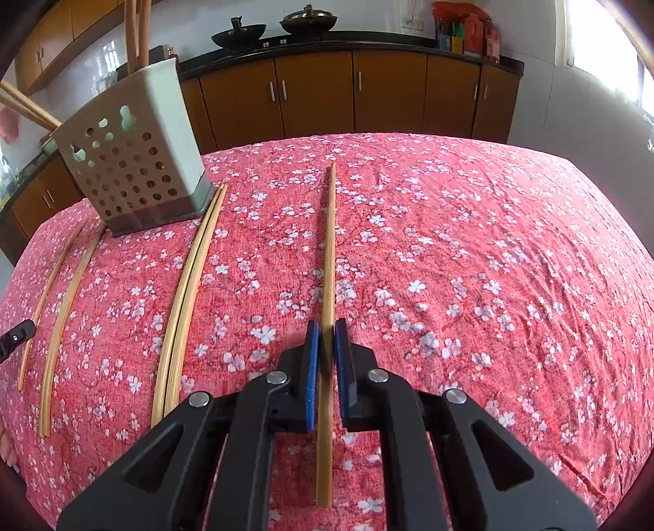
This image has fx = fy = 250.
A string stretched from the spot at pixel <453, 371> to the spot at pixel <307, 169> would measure 22.2 cm.
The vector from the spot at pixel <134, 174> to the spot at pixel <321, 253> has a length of 17.7 cm.
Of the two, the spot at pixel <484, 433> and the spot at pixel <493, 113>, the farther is the spot at pixel <493, 113>.
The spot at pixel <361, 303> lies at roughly 14.2 cm from the camera.
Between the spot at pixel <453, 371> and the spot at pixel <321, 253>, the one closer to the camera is the spot at pixel <453, 371>.
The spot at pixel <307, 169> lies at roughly 24.7 cm from the camera.
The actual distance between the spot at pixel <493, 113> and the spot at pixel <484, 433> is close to 186.0 cm.
